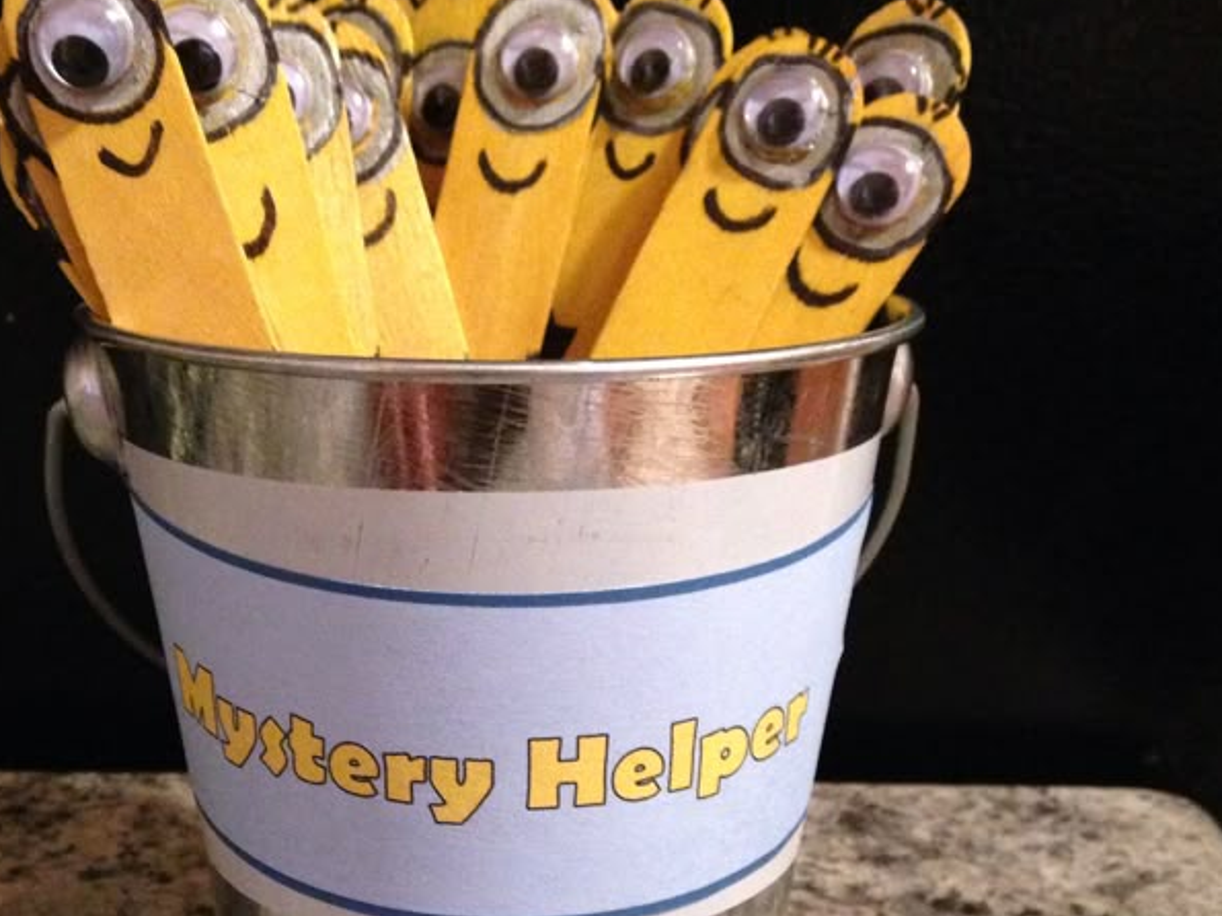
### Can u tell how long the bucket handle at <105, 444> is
120 millimetres

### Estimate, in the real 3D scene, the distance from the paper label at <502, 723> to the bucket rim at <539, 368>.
46 millimetres

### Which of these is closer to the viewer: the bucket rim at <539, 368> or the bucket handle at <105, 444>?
the bucket rim

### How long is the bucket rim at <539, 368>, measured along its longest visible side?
101 millimetres

